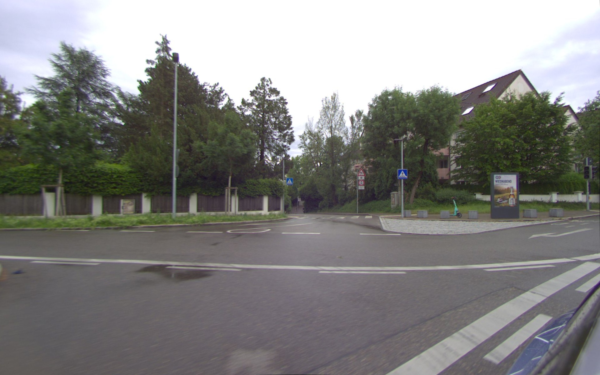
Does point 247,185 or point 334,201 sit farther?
point 334,201

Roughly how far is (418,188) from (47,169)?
92.7 feet

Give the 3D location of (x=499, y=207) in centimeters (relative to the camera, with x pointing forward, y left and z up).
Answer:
(1724, -1133, -127)

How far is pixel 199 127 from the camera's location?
73.0 ft

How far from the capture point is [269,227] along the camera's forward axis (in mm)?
13909

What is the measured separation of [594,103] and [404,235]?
27494 mm

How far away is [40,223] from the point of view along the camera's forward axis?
13.5 metres

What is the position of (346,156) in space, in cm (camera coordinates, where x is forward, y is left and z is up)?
(4406, -721, 382)

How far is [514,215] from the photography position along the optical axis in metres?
17.1

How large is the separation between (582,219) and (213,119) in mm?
22723

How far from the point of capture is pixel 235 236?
10.7m

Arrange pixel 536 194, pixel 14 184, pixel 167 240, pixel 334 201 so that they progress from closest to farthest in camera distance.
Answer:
pixel 167 240 → pixel 14 184 → pixel 536 194 → pixel 334 201

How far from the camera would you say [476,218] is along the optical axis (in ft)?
55.5

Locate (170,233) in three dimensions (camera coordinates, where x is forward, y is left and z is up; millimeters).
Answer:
(11563, 4683, -1797)

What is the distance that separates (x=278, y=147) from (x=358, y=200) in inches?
511

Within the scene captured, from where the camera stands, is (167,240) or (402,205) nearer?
(167,240)

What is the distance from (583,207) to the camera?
2345 cm

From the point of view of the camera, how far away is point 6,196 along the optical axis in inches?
714

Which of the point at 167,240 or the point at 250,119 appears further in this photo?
the point at 250,119

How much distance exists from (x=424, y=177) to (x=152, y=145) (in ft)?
80.0

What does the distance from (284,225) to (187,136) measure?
36.9 feet

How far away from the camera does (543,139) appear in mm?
26890

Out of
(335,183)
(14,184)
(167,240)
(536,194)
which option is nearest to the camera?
(167,240)
